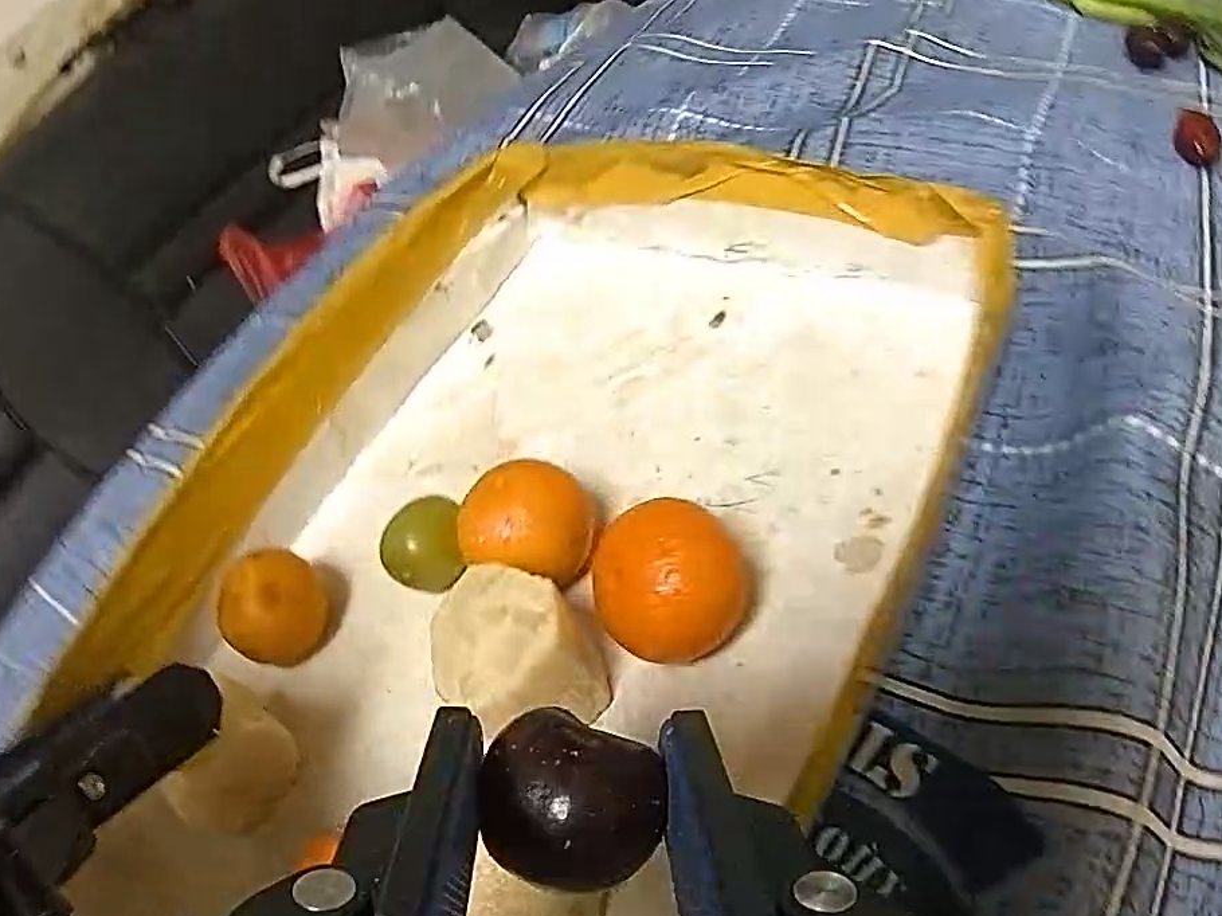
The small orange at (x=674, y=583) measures 1.3 inches across.
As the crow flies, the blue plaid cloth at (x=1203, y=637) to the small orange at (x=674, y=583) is 4.6 inches.
